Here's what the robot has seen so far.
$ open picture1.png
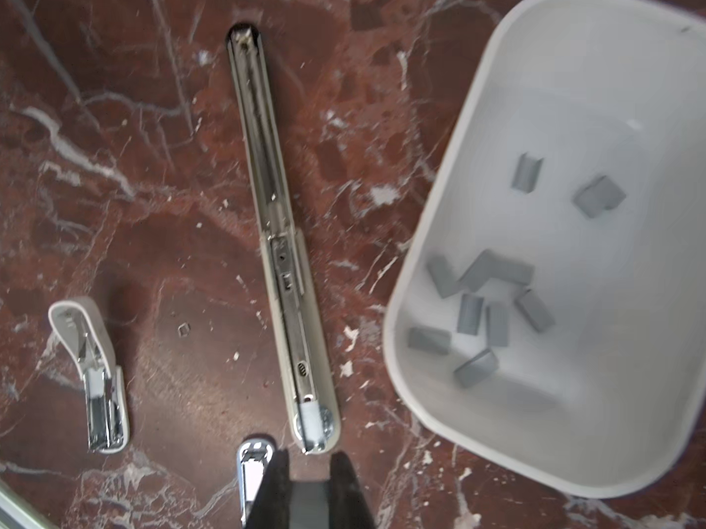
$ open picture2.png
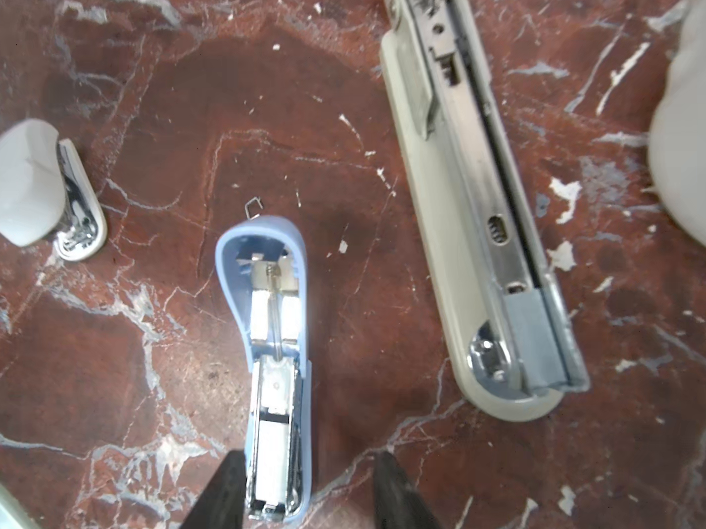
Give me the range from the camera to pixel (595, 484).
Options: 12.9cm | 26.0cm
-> 12.9cm
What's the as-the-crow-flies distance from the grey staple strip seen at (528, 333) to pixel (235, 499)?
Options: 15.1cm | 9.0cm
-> 9.0cm
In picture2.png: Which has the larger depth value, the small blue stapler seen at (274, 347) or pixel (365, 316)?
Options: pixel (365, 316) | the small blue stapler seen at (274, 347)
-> pixel (365, 316)
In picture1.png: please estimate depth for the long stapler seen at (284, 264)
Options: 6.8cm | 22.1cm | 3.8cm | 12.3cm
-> 22.1cm
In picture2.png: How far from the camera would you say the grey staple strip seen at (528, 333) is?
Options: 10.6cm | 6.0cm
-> 10.6cm
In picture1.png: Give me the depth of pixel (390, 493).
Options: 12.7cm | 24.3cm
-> 24.3cm
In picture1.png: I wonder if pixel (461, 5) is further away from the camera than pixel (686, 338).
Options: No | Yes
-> Yes
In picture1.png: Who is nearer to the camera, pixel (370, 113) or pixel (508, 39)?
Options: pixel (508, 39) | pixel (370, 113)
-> pixel (508, 39)
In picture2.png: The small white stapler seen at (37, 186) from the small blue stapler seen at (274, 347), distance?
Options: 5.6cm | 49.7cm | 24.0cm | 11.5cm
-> 11.5cm
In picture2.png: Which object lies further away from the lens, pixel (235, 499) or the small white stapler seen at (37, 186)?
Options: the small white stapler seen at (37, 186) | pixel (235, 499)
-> the small white stapler seen at (37, 186)
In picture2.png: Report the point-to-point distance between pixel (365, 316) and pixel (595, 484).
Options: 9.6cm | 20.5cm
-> 9.6cm
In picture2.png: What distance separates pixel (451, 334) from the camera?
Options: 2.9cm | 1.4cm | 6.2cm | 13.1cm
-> 13.1cm
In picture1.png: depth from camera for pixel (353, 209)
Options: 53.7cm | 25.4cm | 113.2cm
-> 25.4cm
